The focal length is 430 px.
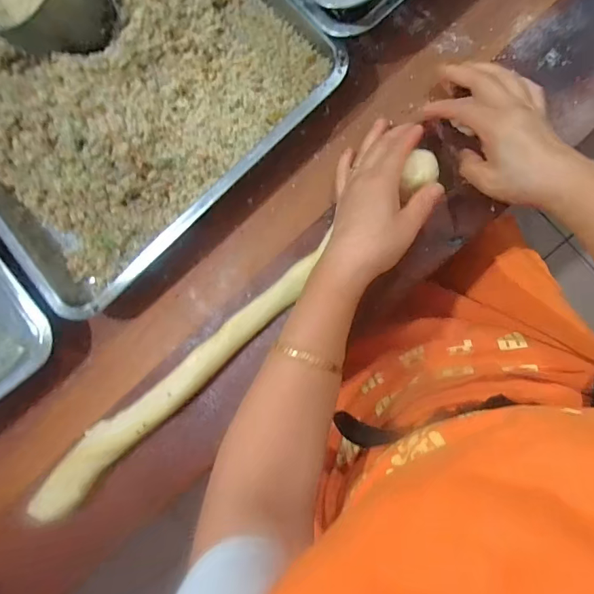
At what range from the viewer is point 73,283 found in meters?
0.491

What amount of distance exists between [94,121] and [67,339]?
23.6 cm

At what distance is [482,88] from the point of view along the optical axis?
0.354m

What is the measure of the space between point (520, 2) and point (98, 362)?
0.592 metres

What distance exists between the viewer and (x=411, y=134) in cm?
37.7

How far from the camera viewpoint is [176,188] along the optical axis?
18.17 inches

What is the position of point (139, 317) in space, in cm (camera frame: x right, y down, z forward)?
(-17.1, 2.2, 49.9)

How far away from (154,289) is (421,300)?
1.023 ft

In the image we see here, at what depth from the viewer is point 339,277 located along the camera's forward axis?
341 millimetres

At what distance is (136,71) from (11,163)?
189 mm

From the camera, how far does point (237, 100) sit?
43.3 centimetres

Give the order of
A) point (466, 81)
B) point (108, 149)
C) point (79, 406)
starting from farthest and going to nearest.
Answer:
point (79, 406) > point (108, 149) > point (466, 81)

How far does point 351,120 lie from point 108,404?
0.425m

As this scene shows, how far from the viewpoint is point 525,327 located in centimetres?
44.0

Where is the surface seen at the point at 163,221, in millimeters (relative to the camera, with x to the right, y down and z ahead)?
(-137, -81, 470)

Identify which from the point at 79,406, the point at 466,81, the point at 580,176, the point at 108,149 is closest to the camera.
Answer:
the point at 580,176

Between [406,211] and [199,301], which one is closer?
[406,211]

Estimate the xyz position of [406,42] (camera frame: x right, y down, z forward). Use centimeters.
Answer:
(11.5, -26.3, 42.2)

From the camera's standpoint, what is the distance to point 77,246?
50.7 centimetres

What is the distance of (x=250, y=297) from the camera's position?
1.507 feet

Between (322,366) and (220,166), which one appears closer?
(322,366)

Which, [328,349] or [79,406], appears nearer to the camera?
[328,349]

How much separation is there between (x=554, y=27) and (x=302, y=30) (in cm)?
25.2
